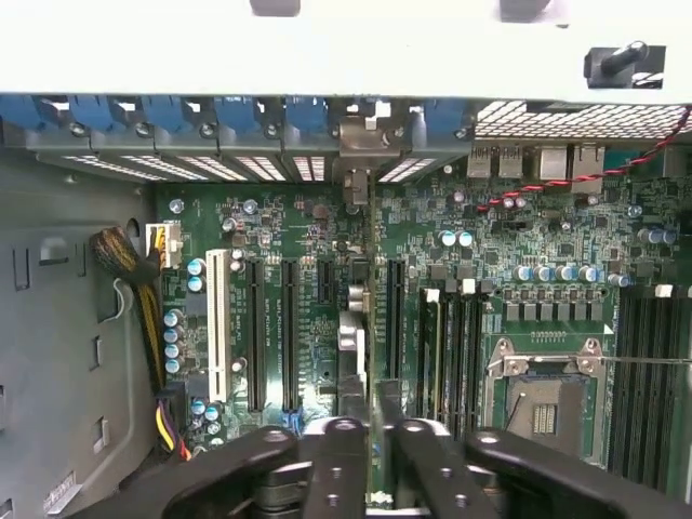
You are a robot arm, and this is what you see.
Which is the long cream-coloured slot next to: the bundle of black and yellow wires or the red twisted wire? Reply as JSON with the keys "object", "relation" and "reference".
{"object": "long cream-coloured slot", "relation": "next to", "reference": "bundle of black and yellow wires"}

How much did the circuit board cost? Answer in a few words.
Can't tell from the photo.

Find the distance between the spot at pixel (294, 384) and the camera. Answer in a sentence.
The spot at pixel (294, 384) sits about 0.254 m away.

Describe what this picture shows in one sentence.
A black gripper reaches into an open metal computer case holding a green circuit board with slots, a processor socket and bundled cables.

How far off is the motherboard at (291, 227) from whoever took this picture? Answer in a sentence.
It's 0.247 m away.

